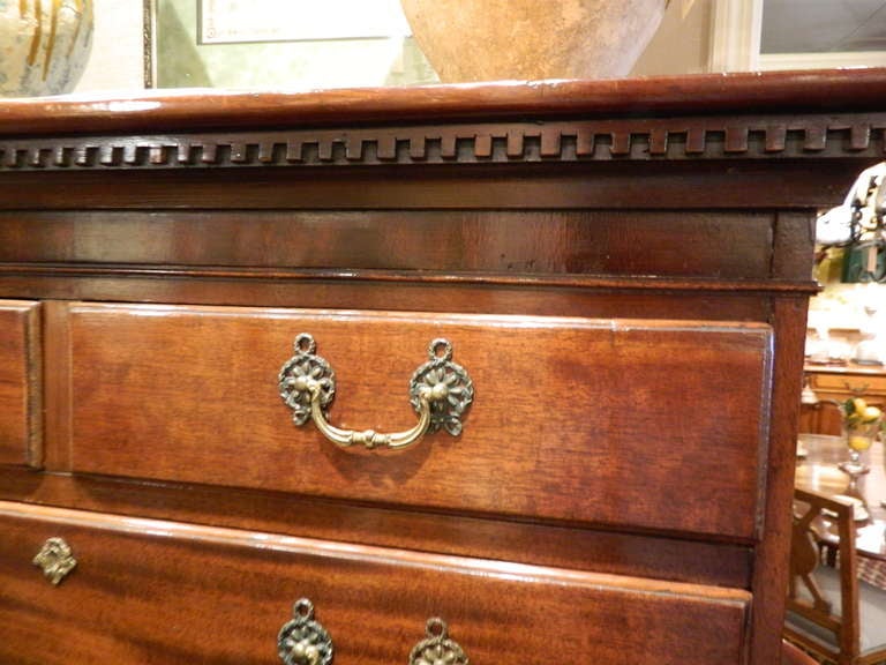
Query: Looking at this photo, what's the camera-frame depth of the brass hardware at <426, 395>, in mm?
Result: Depth: 471 millimeters.
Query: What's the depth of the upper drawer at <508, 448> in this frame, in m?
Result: Roughly 0.472 meters from the viewpoint.
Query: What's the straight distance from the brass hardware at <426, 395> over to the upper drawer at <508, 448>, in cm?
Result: Somewhere around 5.7 centimeters.
